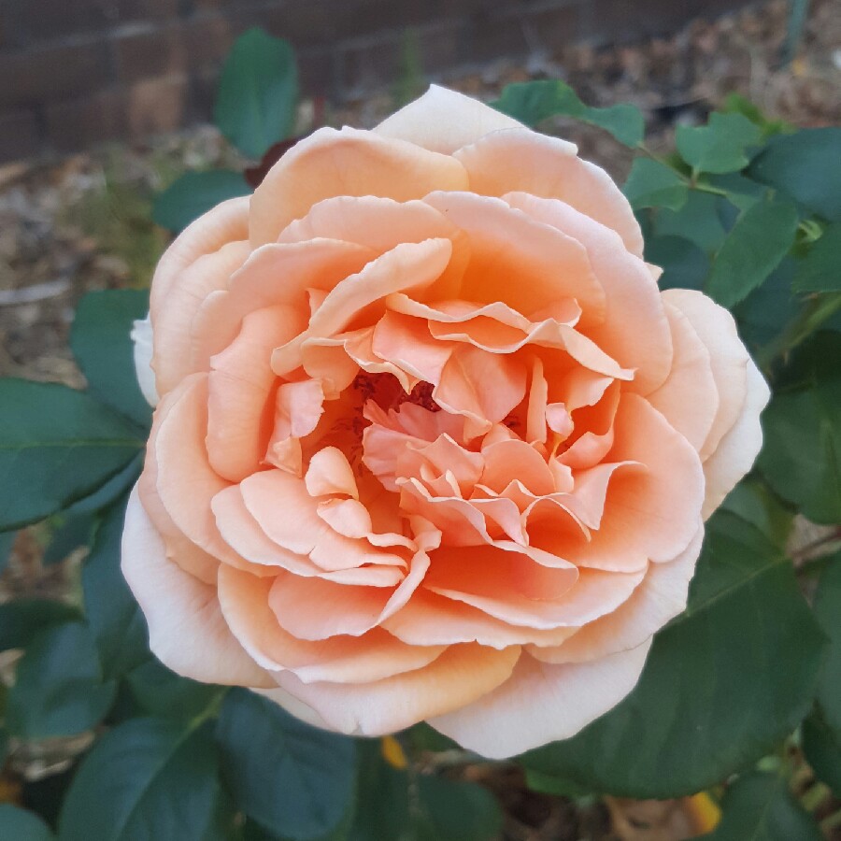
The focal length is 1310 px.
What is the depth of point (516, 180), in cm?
21.8
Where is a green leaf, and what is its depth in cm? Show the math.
Pixel: (706, 679)
Opposite edges: (611, 791), (793, 576)
Apparent span = √((793 - 611)² + (791 - 576)²) = 282 px
Actual span ≈ 5.4 cm
Depth = focal length × actual span / apparent span = 1310 × 5.4 / 282 = 25.1 cm
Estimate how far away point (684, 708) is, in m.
0.253
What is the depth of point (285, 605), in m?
0.215
